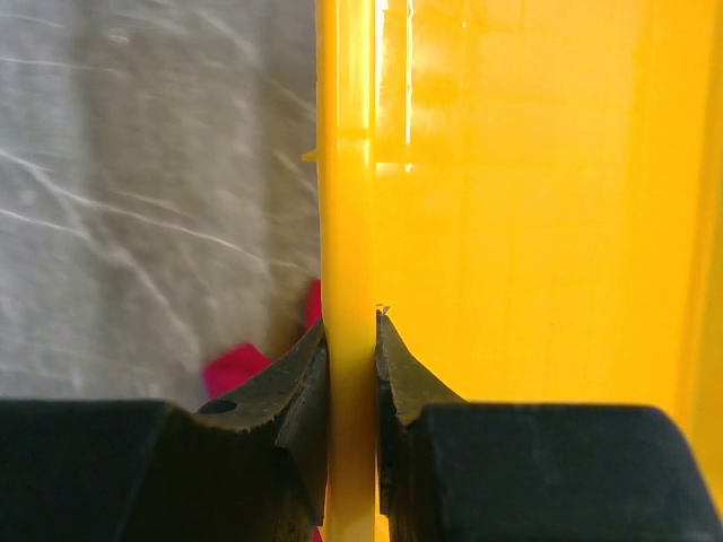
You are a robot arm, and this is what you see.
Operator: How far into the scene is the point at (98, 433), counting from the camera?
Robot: Approximately 33 mm.
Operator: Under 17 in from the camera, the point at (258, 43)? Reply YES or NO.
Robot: YES
